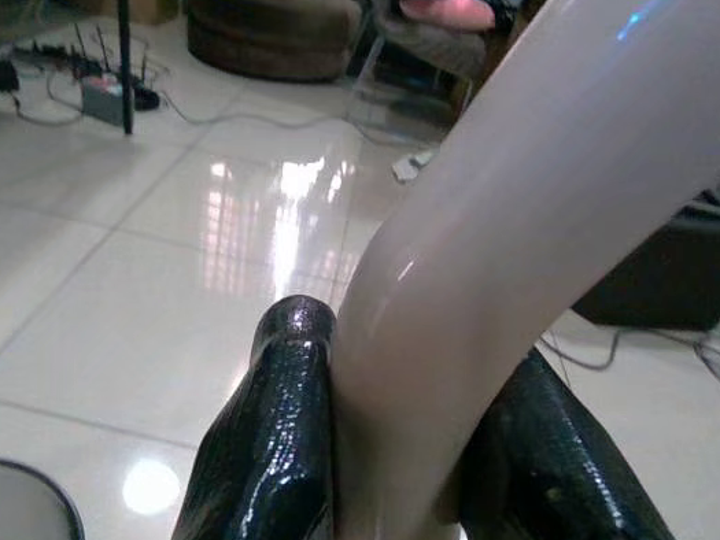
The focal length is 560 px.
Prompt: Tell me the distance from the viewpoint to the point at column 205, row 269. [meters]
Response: 1.123 m

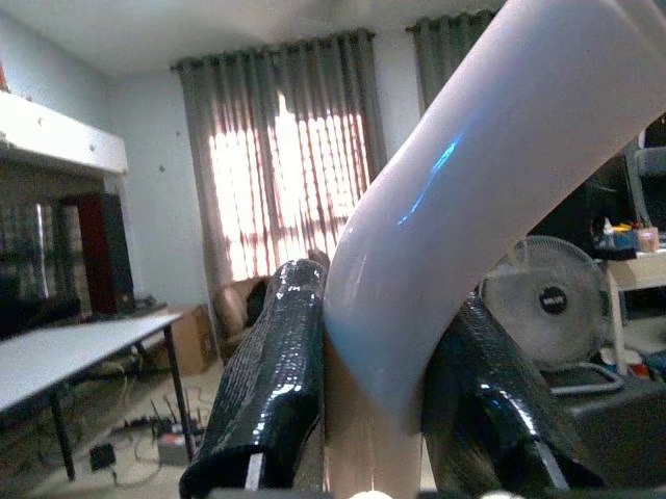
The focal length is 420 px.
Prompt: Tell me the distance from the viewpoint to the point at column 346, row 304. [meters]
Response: 0.069 m

